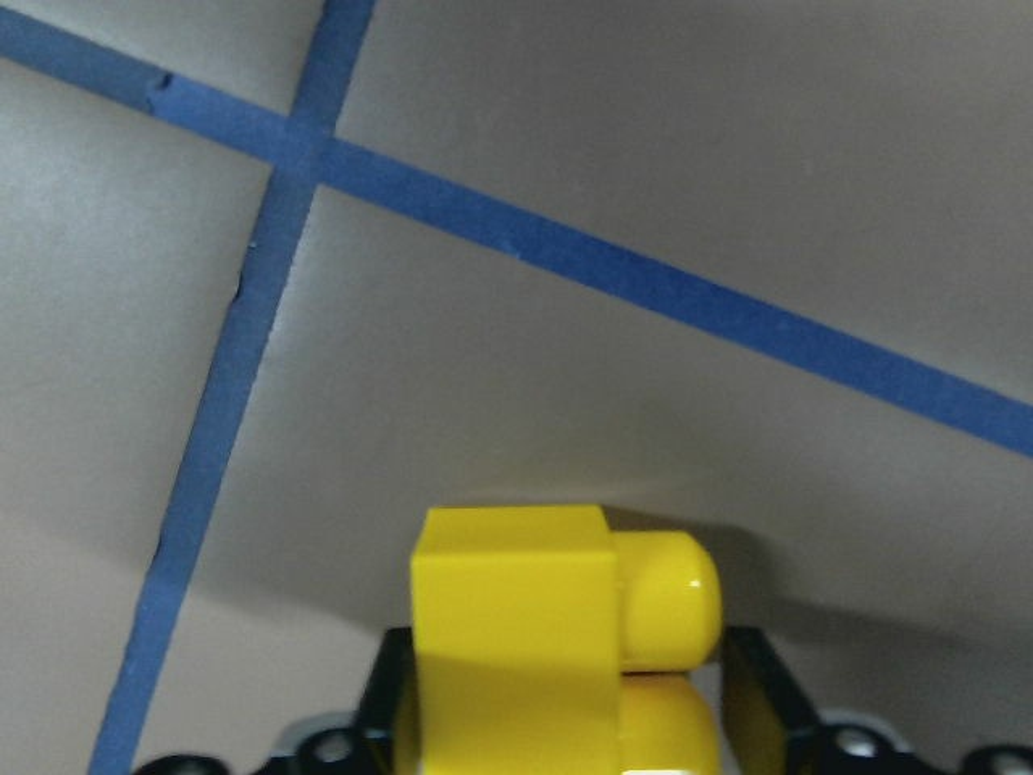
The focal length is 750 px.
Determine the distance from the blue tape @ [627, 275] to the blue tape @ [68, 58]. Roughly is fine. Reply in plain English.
Around 0.13 m.
